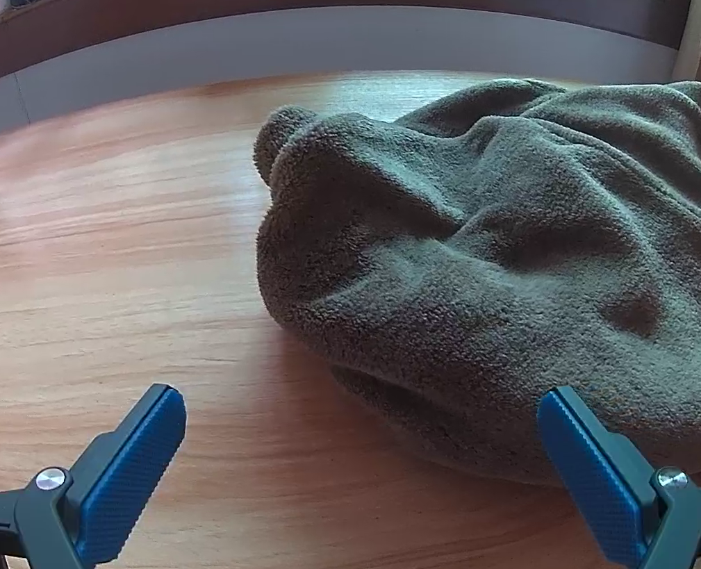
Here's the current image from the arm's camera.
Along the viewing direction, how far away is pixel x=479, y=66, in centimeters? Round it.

About 63 cm

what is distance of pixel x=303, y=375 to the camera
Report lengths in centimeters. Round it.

About 20 cm

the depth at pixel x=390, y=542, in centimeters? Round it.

About 14 cm

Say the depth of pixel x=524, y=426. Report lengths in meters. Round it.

About 0.12 m

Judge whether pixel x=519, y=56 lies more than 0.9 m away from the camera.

No

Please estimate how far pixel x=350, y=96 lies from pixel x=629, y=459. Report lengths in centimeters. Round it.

About 42 cm

